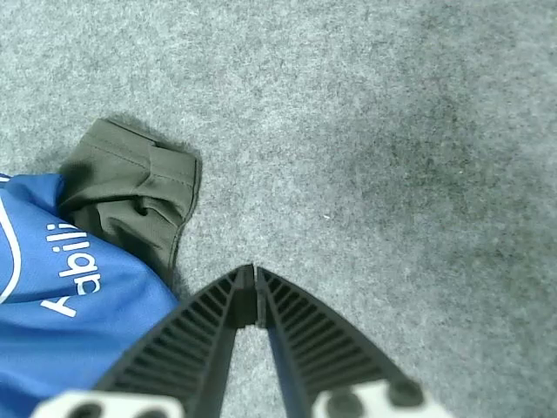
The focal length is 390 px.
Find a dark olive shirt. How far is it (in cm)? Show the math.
Pixel: (135, 186)
Endpoints: (74, 150), (185, 223)
Size in the image = sqrt((185 - 74)^2 + (223 - 150)^2) = 133 px
Actual size ≈ 8.3 cm
Depth = focal length * actual size / size in the image = 390 * 8.3 / 133 = 24.3 cm
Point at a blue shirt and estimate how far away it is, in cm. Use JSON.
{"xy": [70, 323], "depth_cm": 20.2}
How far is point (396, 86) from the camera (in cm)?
21.7
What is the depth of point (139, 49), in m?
0.248
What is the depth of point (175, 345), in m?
0.091
